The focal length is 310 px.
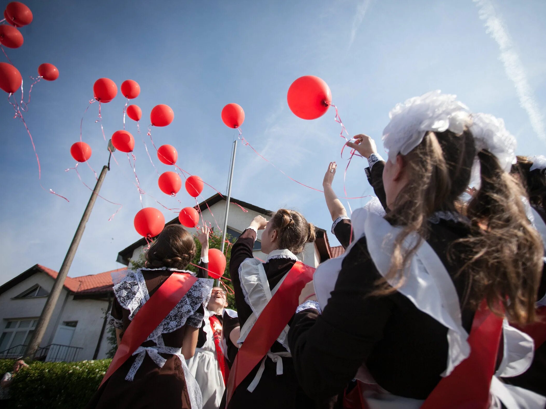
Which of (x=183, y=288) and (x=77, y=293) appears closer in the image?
(x=183, y=288)

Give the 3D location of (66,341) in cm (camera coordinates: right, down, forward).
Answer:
(-864, 572, 1297)

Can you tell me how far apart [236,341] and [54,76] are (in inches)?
221

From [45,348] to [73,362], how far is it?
9461mm

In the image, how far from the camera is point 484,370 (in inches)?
30.4

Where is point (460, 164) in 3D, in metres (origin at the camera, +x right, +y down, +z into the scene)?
(0.53, -0.11, 0.85)

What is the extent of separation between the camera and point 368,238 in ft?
2.58

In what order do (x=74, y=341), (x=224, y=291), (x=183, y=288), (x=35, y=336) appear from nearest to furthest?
(x=183, y=288), (x=224, y=291), (x=35, y=336), (x=74, y=341)

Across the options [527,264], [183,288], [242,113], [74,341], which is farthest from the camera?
[74,341]

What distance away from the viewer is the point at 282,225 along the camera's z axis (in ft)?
6.58

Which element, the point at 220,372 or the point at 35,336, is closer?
the point at 220,372

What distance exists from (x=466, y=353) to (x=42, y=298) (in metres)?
19.1

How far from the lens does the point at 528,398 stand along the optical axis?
2.66 feet

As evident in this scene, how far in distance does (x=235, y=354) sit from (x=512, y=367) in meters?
1.50

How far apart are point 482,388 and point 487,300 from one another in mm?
246

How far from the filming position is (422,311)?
0.71 metres

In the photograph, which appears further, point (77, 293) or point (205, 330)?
point (77, 293)

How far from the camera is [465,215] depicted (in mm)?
843

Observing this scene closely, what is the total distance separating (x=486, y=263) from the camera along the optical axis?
71 cm

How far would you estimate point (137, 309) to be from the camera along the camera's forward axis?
2.00 m

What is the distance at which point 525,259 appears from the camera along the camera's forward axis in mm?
739

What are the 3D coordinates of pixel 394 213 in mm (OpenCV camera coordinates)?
(335, 24, 834)

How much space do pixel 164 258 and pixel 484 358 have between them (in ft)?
6.48
